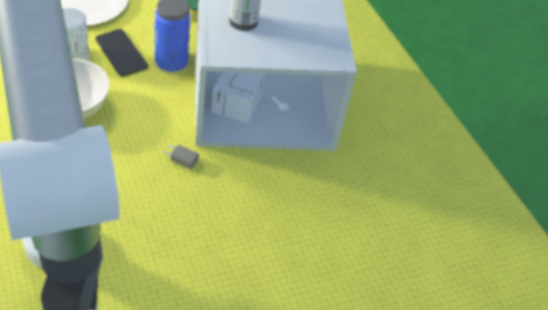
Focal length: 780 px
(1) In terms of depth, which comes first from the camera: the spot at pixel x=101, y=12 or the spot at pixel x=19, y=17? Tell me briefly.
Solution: The closer one is the spot at pixel x=19, y=17.
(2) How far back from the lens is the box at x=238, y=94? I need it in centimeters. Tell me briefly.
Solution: 148 cm, roughly.
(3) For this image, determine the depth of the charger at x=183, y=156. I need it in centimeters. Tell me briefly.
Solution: Estimated at 143 cm.
